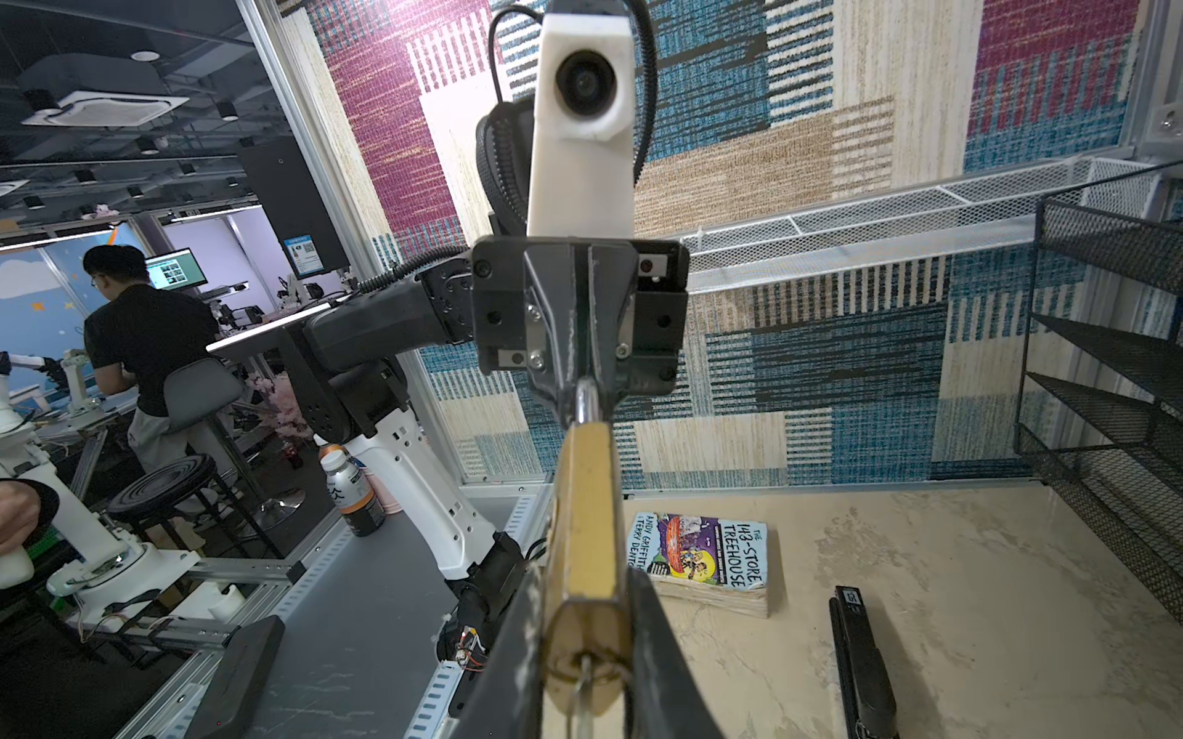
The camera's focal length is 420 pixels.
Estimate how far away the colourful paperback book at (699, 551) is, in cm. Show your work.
Actual size ≈ 11.9 cm
Edges: (695, 600), (703, 517)
Apparent size = √((703 - 695)² + (600 - 517)²) = 83 px
Depth = focal length × actual size / apparent size = 420 × 11.9 / 83 = 60.2 cm
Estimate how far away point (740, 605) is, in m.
0.51
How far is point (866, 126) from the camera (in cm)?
50.7
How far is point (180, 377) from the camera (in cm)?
211.4
